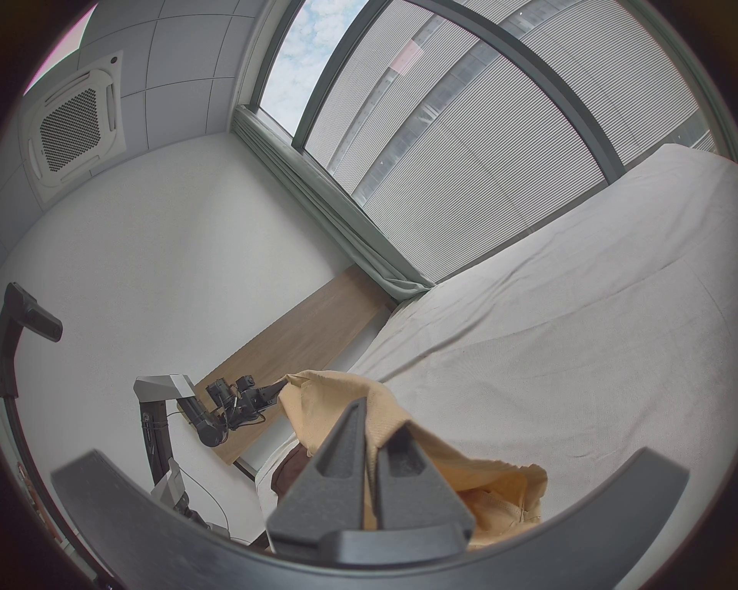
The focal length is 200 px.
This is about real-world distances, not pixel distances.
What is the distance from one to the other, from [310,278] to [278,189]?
0.898 metres

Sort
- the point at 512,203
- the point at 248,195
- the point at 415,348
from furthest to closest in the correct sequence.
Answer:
the point at 248,195
the point at 512,203
the point at 415,348

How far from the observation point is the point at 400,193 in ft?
3.880

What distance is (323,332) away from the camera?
1.185m

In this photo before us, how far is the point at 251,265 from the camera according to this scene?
116.8 centimetres

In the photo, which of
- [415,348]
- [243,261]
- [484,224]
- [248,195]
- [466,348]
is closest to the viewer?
[466,348]

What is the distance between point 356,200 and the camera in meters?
1.386

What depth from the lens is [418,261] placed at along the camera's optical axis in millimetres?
1344

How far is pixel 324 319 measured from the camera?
1.229m

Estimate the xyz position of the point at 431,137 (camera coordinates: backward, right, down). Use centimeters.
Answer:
(-90.7, 35.7, -88.9)

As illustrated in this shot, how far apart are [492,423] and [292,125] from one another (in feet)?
7.465

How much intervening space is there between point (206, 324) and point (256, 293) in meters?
0.346

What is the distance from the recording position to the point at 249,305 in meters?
1.071

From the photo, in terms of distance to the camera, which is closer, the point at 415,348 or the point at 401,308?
the point at 415,348

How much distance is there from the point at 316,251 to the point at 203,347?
3.241ft

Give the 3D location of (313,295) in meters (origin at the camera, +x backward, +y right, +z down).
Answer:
(-1.261, -0.355, -0.001)

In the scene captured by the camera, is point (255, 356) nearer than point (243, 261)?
Yes

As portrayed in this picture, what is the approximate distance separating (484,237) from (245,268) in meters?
1.465

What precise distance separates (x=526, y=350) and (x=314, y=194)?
1.531 m

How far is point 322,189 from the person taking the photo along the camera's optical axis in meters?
1.310

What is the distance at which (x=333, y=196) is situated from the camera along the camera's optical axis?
1.305 meters

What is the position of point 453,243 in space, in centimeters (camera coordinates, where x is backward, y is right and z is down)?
(-114.7, 52.6, -32.2)
